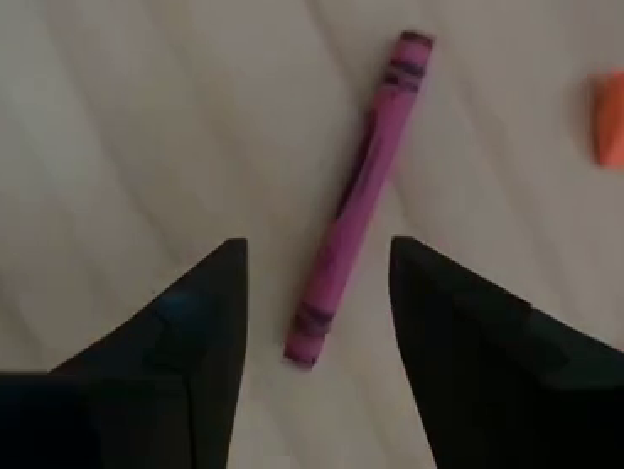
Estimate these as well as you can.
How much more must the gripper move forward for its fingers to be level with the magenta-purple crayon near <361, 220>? 2.1 centimeters
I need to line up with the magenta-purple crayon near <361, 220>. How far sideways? 1.1 centimeters right
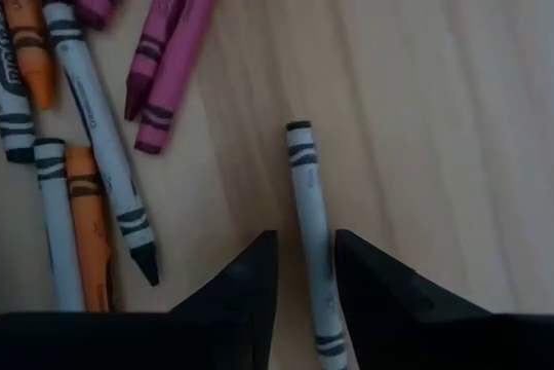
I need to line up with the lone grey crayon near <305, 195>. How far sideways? 0.1 centimeters left
